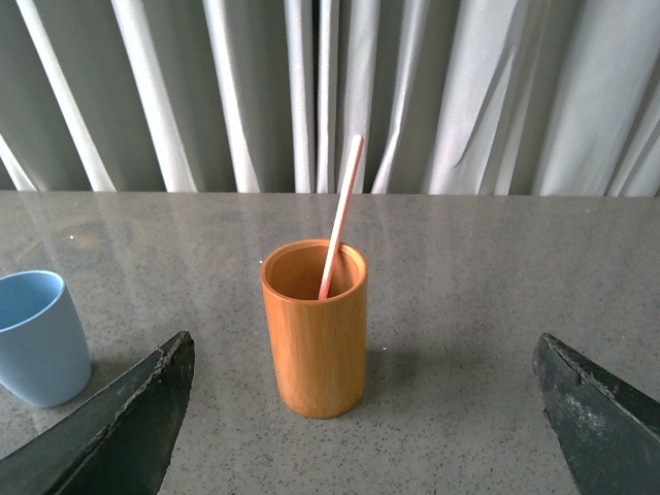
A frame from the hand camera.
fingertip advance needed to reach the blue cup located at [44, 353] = 16.1 centimetres
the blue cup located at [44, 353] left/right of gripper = left
